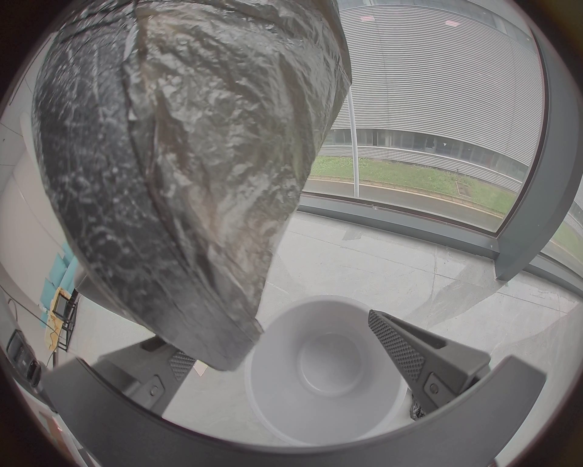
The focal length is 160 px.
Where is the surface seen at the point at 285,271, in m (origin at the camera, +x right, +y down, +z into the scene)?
(-0.017, 0.132, 0.565)

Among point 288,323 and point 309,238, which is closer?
point 288,323

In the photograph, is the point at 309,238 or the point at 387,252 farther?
the point at 309,238

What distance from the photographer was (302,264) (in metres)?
0.565

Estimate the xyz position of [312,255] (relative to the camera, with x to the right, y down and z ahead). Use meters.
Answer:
(0.082, 0.074, 0.576)

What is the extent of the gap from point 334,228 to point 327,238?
5.6cm

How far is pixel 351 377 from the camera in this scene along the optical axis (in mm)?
289

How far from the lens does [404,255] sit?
18.30 inches

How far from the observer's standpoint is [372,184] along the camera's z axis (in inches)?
21.72

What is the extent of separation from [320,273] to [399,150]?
1.579 feet

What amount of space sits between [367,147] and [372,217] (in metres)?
0.252

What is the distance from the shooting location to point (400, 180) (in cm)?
47.6

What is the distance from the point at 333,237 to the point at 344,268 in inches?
5.46

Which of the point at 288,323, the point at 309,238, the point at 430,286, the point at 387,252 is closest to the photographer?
the point at 288,323

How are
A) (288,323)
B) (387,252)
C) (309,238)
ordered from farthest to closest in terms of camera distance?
(309,238) > (387,252) > (288,323)

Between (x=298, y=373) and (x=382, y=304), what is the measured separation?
295 millimetres

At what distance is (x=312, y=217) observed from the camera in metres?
0.705

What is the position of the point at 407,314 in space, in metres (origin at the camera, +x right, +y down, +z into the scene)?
(0.329, 0.221, 0.353)

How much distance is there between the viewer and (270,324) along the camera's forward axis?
0.229 metres

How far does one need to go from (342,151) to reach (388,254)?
396mm

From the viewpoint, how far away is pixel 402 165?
43.3cm

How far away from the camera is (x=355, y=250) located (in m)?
0.537

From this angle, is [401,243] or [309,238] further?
[309,238]
